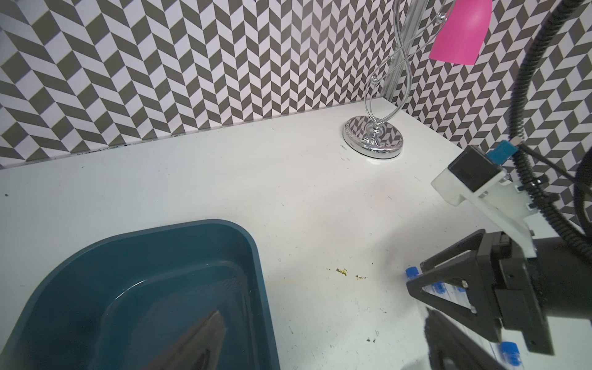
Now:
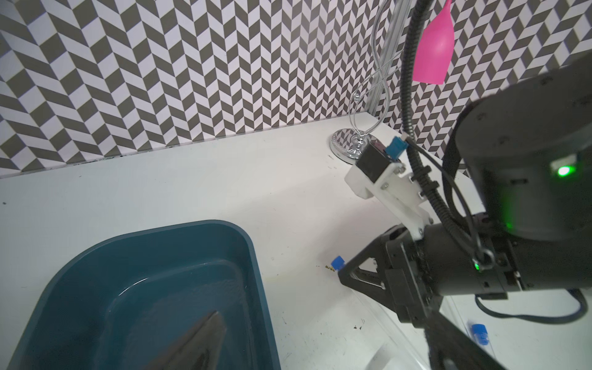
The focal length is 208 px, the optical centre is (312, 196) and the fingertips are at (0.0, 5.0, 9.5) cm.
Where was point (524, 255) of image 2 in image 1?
out of view
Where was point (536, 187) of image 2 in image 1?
out of view
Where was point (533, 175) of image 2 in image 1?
out of view
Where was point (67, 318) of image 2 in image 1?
[59, 323]
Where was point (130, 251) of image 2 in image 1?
[127, 251]
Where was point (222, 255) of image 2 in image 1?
[224, 256]
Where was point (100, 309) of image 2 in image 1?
[95, 312]
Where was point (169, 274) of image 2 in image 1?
[168, 275]
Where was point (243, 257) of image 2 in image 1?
[246, 258]
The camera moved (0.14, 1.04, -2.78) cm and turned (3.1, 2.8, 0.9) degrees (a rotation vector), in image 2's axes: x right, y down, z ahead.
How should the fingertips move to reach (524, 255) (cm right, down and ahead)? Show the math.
Same point in image 1: out of view, so can't triangulate
Estimated depth ≈ 12.8 cm
Right of the camera ≈ 13.1 cm
Down from the camera ≈ 3.3 cm
From the fingertips = (right, down, depth) - fingertips = (13.1, 3.3, 12.8) - (0.0, 5.0, 9.5) = (13.1, -1.7, 3.3) cm
Between the fingers? no
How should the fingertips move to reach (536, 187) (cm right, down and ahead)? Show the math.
Same point in image 1: out of view, so can't triangulate
Estimated depth ≈ 9.3 cm
Right of the camera = (x - centre x) × depth / focal length = (536 - 312) × 9.3 / 208 = 10.0 cm
Down from the camera = (y - centre y) × depth / focal length = (187 - 196) × 9.3 / 208 = -0.4 cm
From the fingertips = (right, down, depth) - fingertips = (10.0, -0.4, 9.3) - (0.0, 5.0, 9.5) = (10.0, -5.4, -0.2) cm
Between the fingers? no
